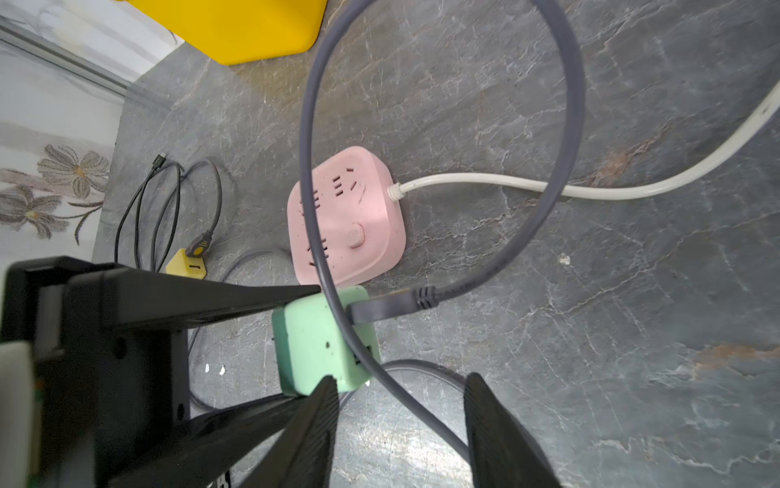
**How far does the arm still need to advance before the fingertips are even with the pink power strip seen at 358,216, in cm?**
about 12.6 centimeters

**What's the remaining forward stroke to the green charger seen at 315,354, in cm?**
about 1.8 centimeters

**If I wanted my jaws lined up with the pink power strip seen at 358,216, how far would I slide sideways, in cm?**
left 2.9 centimeters

